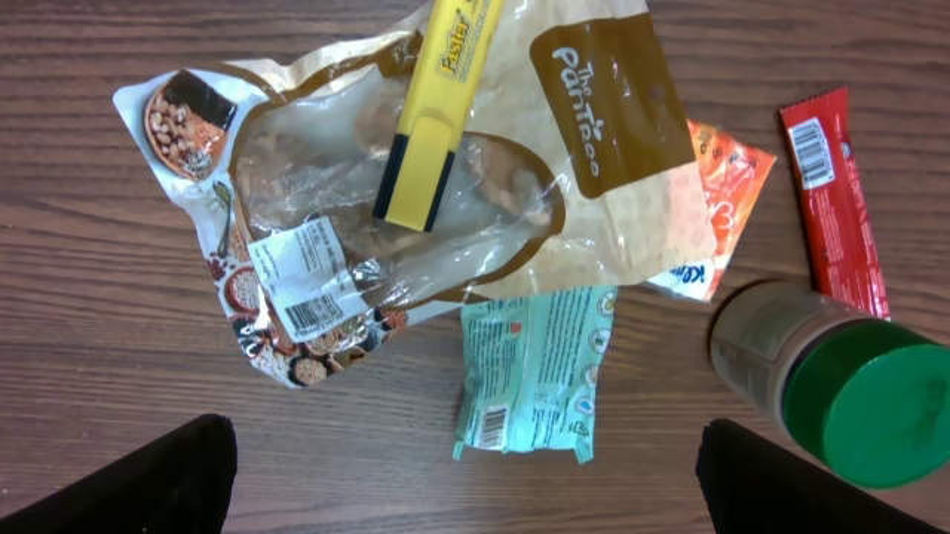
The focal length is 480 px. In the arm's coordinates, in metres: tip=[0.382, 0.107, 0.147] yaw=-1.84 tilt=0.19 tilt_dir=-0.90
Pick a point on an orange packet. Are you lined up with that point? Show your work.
Orange packet: pixel (736, 163)
Where the gripper would land: (440, 269)
Error right in the image ≈ 0.134 m
Error up in the image ≈ 0.045 m
Image right, in the arm's axes = (cos(yaw), sin(yaw)) = (cos(-1.84), sin(-1.84)) = (-0.266, -0.964)
Image up, in the arm's axes = (-sin(yaw), cos(yaw)) = (0.964, -0.266)
Move = error right × image right + error up × image up = 0.134 × (-0.266, -0.964) + 0.045 × (0.964, -0.266) = (0.008, -0.141) m
New position = tip + move = (0.382, 0.107) + (0.008, -0.141) = (0.390, -0.034) m
Distance to move = √(0.008² + (-0.141)²) = 0.141 m
Lined up (within 0.02 m)? 0.141 ≥ 0.02, so no
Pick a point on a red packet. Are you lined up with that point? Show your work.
Red packet: pixel (846, 264)
Where the gripper would land: (440, 269)
Error right in the image ≈ 0.211 m
Error up in the image ≈ -0.006 m
Image right, in the arm's axes = (cos(yaw), sin(yaw)) = (cos(-1.84), sin(-1.84)) = (-0.266, -0.964)
Image up, in the arm's axes = (-sin(yaw), cos(yaw)) = (0.964, -0.266)
Move = error right × image right + error up × image up = 0.211 × (-0.266, -0.964) + (-0.006) × (0.964, -0.266) = (-0.062, -0.202) m
New position = tip + move = (0.382, 0.107) + (-0.062, -0.202) = (0.320, -0.095) m
Distance to move = √((-0.062)² + (-0.202)²) = 0.211 m
Lined up (within 0.02 m)? 0.211 ≥ 0.02, so no
